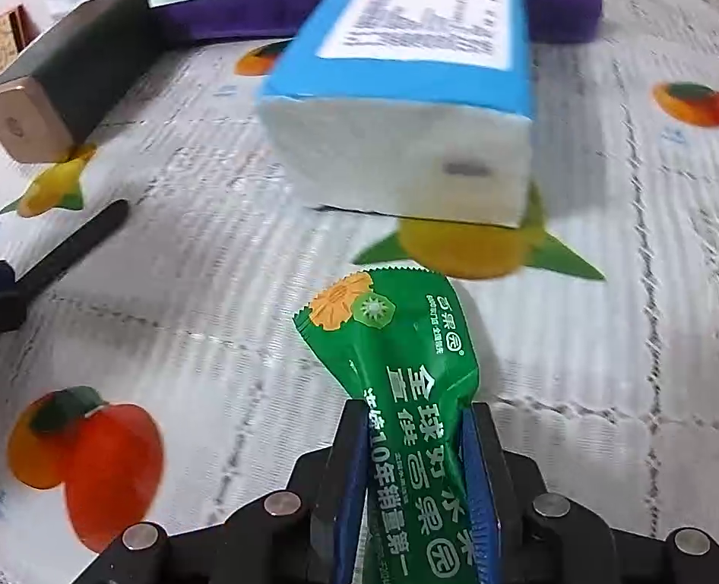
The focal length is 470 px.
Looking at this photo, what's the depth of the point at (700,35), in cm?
Around 24.1 cm.
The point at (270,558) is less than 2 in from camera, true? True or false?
false
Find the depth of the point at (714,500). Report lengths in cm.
9.8 cm or so.
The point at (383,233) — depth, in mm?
172 mm, roughly.
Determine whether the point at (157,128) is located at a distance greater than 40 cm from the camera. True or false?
false
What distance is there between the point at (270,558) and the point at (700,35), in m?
Approximately 0.396 m.
